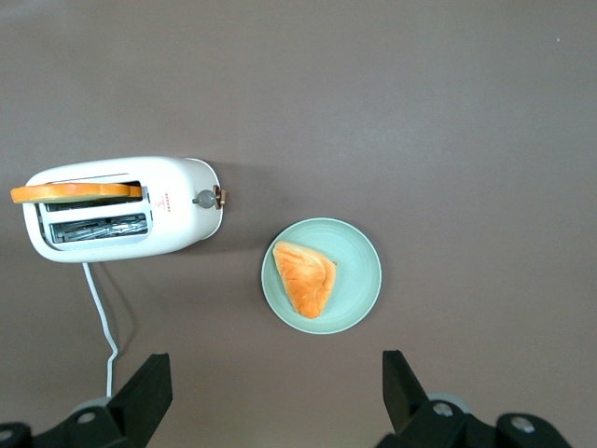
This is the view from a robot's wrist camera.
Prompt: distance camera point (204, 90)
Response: roughly 58.8 cm

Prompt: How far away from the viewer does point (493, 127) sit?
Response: roughly 58.0 cm

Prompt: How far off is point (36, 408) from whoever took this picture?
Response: roughly 66.6 cm

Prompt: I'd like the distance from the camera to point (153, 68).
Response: roughly 58.7 cm

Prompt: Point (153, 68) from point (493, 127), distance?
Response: roughly 56.5 cm

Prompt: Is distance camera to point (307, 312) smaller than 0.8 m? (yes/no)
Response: yes

